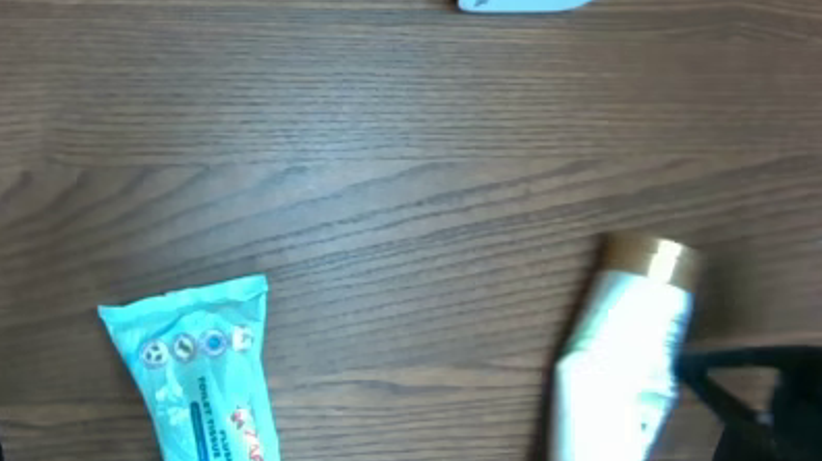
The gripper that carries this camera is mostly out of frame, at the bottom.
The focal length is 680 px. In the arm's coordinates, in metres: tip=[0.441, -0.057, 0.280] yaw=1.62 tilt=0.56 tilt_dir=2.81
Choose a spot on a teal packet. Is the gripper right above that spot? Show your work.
Teal packet: at (187, 333)
Going straight down, the gripper lands at: (228, 312)
Error right in the picture ≈ -0.021 m
Error up in the picture ≈ -0.011 m
Picture right, in the arm's axes = (cos(yaw), sin(yaw)) = (cos(1.62), sin(1.62)) = (-0.049, 0.999)
Picture up, in the arm's axes = (-sin(yaw), cos(yaw)) = (-0.999, -0.049)
Move = error right · picture right + error up · picture up = -0.021 · (-0.049, 0.999) + (-0.011) · (-0.999, -0.049) = (0.012, -0.020) m
Goal = tip + move = (0.441, -0.057) + (0.012, -0.020) = (0.453, -0.077) m
Length of the move = √(0.012² + (-0.020)²) = 0.023 m
Lined up (within 0.02 m)? 0.023 ≥ 0.02, so no
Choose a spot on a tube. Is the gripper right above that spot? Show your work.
Tube: at (617, 387)
Going straight down, the gripper lands at: (228, 312)
Error right in the picture ≈ 0.224 m
Error up in the picture ≈ -0.043 m
Picture right, in the arm's axes = (cos(yaw), sin(yaw)) = (cos(1.62), sin(1.62)) = (-0.049, 0.999)
Picture up, in the arm's axes = (-sin(yaw), cos(yaw)) = (-0.999, -0.049)
Move = error right · picture right + error up · picture up = 0.224 · (-0.049, 0.999) + (-0.043) · (-0.999, -0.049) = (0.032, 0.226) m
Goal = tip + move = (0.441, -0.057) + (0.032, 0.226) = (0.473, 0.169) m
Length of the move = √(0.032² + 0.226²) = 0.228 m
Lined up (within 0.02 m)? 0.228 ≥ 0.02, so no
